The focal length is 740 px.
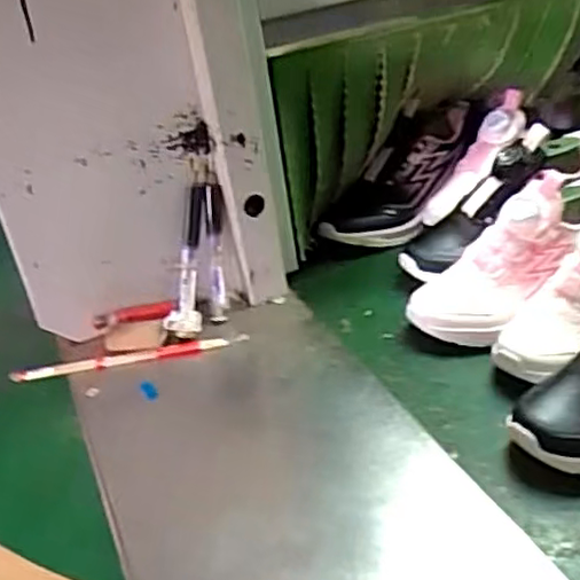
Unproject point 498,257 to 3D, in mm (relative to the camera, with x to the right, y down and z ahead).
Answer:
(191, -30, 683)

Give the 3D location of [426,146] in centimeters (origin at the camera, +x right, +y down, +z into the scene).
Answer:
(16.0, -16.8, 86.5)

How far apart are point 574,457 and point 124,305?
41.8 cm

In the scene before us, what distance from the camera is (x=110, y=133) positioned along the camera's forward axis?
0.651 meters

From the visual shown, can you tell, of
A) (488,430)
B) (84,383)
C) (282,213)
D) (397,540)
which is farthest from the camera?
(282,213)

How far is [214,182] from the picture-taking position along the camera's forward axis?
70.1 centimetres

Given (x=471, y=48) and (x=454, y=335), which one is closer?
(x=454, y=335)

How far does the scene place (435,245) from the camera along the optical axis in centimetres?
77.2

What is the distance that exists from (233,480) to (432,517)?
157mm

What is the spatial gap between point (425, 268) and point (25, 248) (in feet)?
1.270

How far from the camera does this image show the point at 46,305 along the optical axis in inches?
27.82

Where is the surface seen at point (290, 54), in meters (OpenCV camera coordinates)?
(0.001, -0.215, 0.677)

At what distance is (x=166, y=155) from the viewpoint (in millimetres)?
680

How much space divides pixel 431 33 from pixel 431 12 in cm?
3.0

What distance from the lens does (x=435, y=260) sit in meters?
0.756

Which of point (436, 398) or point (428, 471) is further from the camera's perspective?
point (436, 398)

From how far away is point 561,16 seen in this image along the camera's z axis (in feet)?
2.618

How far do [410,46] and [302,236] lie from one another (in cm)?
23.2

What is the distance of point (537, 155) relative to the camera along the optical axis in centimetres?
74.8

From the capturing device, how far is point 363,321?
29.30 inches

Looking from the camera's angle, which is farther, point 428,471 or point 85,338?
point 85,338

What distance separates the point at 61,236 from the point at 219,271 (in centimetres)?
14.9

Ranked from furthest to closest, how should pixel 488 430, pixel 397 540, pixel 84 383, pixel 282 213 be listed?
pixel 282 213 > pixel 84 383 > pixel 488 430 > pixel 397 540
